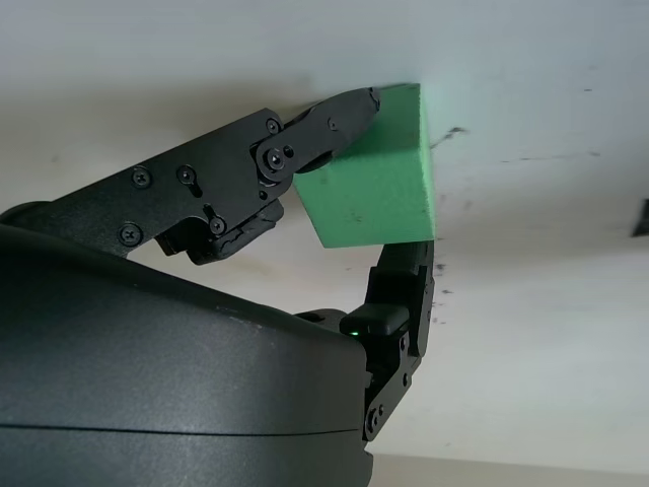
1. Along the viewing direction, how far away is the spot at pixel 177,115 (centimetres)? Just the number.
18.9
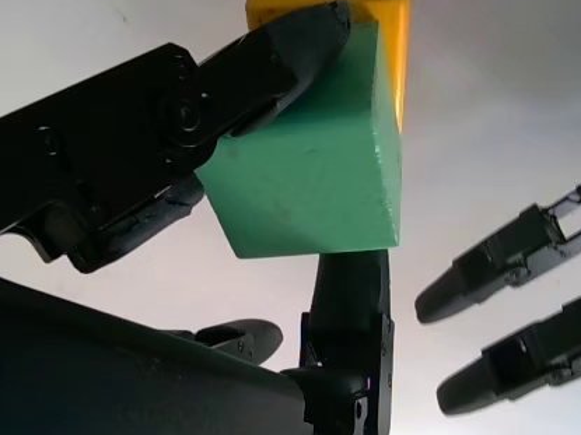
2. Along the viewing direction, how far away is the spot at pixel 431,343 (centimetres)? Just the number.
40.6
